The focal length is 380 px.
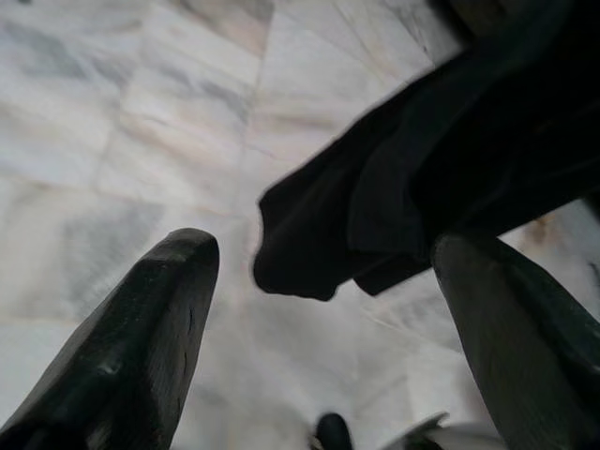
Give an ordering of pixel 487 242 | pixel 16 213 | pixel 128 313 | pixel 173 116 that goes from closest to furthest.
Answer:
pixel 128 313
pixel 487 242
pixel 16 213
pixel 173 116

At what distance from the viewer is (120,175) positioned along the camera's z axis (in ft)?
2.445

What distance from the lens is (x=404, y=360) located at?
0.834m

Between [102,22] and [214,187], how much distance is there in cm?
48.1

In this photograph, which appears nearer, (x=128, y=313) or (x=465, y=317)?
(x=128, y=313)

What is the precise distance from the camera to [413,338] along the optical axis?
2.850 ft

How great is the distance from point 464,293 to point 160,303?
0.213 feet

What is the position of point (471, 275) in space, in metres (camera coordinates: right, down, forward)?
(0.036, 0.011, 0.083)

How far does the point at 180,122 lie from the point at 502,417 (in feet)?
2.862

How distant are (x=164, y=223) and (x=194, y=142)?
20.6 cm

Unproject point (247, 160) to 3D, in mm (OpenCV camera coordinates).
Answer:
(-136, -148, 868)

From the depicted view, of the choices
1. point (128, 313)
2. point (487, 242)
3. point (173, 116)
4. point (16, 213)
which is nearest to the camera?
point (128, 313)

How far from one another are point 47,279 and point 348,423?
59.5cm

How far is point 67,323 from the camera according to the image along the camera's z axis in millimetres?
616

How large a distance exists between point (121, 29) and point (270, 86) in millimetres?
368

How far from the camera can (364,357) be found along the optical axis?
2.602 feet

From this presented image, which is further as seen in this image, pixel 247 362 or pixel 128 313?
pixel 247 362

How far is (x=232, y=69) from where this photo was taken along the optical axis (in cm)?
94.4

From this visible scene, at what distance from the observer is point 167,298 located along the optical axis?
64 millimetres

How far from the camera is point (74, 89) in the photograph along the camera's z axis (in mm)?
786

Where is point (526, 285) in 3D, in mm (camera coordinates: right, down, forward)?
(40, 11, 69)

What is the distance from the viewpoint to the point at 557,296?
67 millimetres

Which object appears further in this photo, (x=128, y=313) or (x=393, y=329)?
(x=393, y=329)
